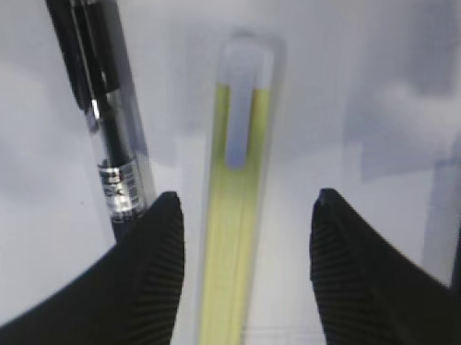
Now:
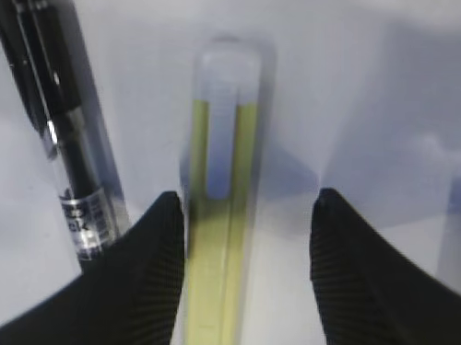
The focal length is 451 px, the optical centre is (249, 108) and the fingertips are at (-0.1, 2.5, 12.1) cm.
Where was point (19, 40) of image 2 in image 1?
[72, 31]
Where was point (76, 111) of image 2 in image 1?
[115, 93]
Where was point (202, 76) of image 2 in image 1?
[223, 65]
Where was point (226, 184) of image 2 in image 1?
[242, 158]
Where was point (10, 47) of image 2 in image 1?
[64, 37]
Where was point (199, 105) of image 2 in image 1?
[221, 89]
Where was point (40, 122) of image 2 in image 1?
[85, 102]
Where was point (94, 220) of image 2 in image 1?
[127, 187]
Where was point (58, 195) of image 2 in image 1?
[97, 164]
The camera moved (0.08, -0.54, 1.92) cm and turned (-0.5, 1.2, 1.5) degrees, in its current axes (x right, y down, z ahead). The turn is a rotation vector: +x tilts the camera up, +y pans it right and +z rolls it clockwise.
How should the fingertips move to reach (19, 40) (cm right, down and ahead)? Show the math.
Match in image 1: (72, 31)
Lens distortion: small
Corrected for the turn = (72, 31) rotated by (0.5, -1.2, -1.5) degrees = (59, 31)
Parallax in x = 59 - 19 = 40 px
Pixels from centre = 59 - 249 = -190 px
Depth = (focal length × move right - pixels from centre × move ahead) / parallax = (451 × 0.08 - (-190) × 1.92) / 40 = (36.08 - (-364.8)) / 40 = 400.88 / 40 = 10.0 cm
Right of the camera = (x - centre x) × depth / focal length = (19 - 249) × 10.0 / 451 = -5.1 cm
Down from the camera = (y - centre y) × depth / focal length = (40 - 108) × 10.0 / 451 = -1.5 cm
Offset = (right, down, depth) - fingertips = (-5.1, -1.5, 10.0) - (-0.1, 2.5, 12.1) = (-5.0, -4.0, -2.1) cm
Is that point where the fingertips would close? no
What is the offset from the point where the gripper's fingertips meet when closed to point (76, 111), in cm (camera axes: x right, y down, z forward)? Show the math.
Match in image 1: (115, 93)
Lens distortion: small
Corrected for the turn = (115, 93) rotated by (0.5, -1.2, -1.5) degrees = (104, 93)
Parallax in x = 104 - 76 = 28 px
Pixels from centre = 104 - 249 = -145 px
Depth = (focal length × move right - pixels from centre × move ahead) / parallax = (451 × 0.08 - (-145) × 1.92) / 28 = (36.08 - (-278.4)) / 28 = 314.48 / 28 = 11.2 cm
Right of the camera = (x - centre x) × depth / focal length = (76 - 249) × 11.2 / 451 = -4.3 cm
Down from the camera = (y - centre y) × depth / focal length = (111 - 108) × 11.2 / 451 = 0.1 cm
Offset = (right, down, depth) - fingertips = (-4.3, 0.1, 11.2) - (-0.1, 2.5, 12.1) = (-4.2, -2.4, -0.9) cm
Is that point where the fingertips would close? no
